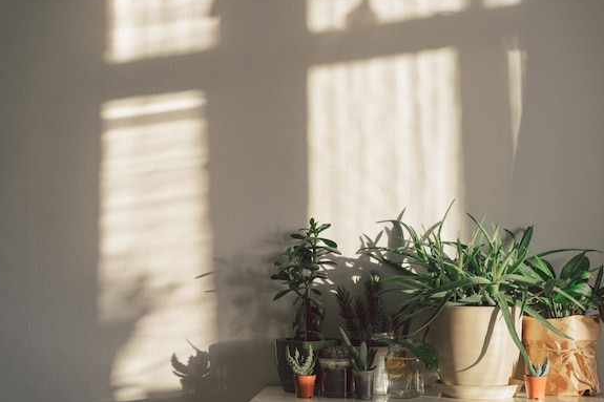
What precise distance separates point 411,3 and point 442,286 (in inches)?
35.0

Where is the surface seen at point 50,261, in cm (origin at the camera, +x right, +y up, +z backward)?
(-77, -19, -220)

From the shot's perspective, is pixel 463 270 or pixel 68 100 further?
pixel 68 100

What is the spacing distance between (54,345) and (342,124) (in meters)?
1.10

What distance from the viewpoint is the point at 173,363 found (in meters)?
2.13

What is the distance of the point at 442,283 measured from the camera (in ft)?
5.96

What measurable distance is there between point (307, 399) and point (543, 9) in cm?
130

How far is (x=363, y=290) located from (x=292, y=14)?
86 cm

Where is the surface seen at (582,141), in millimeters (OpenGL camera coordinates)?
(801, 171, -2045)

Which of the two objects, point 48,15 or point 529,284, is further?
point 48,15

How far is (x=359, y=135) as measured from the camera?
6.96 feet

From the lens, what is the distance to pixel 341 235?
2092mm

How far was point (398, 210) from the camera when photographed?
2.09m

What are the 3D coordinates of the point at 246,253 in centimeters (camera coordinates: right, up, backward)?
(-16, -16, -213)

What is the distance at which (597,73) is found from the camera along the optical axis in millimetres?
2057

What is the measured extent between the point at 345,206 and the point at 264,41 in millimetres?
560

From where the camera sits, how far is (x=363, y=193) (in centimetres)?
210

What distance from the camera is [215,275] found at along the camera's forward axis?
2.14 meters

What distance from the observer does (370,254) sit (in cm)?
206

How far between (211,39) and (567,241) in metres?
1.21
